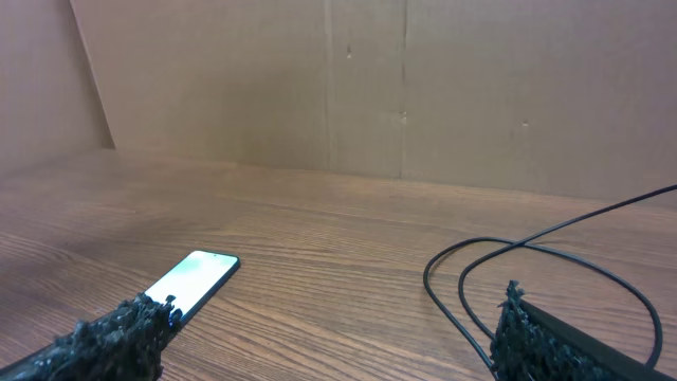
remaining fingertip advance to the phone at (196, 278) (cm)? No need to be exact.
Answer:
Along the gripper's pointing direction, the phone at (196, 278) lies ahead of the fingertips by 25 cm.
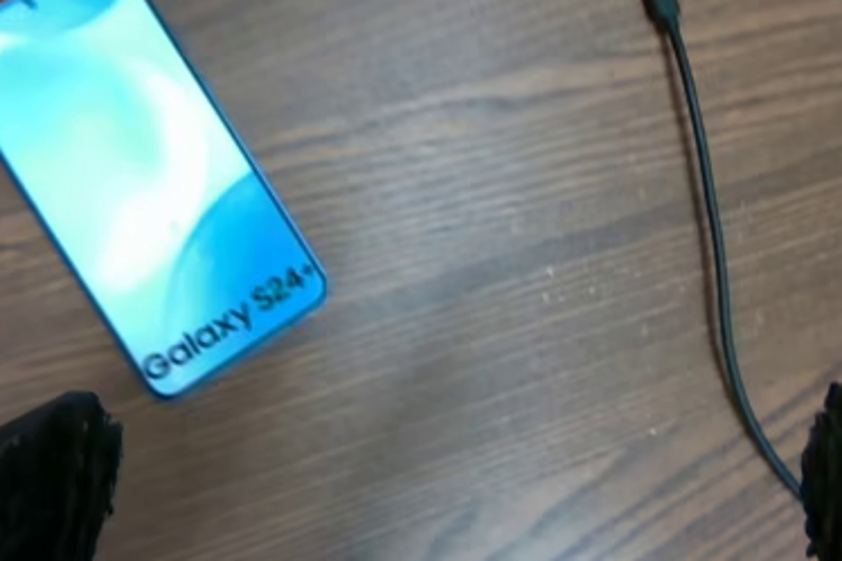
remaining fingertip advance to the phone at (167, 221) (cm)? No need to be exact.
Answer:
Along the gripper's pointing direction, the phone at (167, 221) lies ahead of the fingertips by 16 cm.
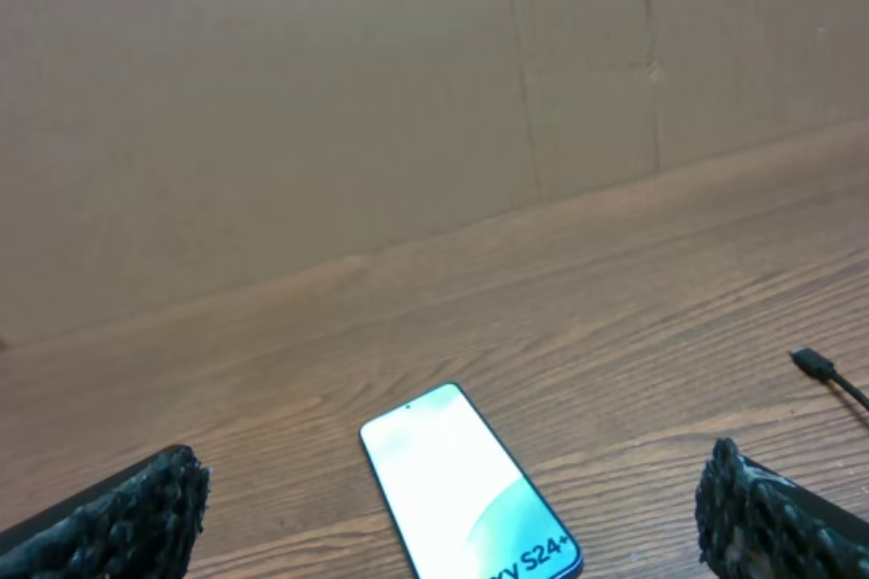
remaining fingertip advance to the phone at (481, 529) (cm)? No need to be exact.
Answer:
Along the gripper's pointing direction, the phone at (481, 529) lies ahead of the fingertips by 11 cm.
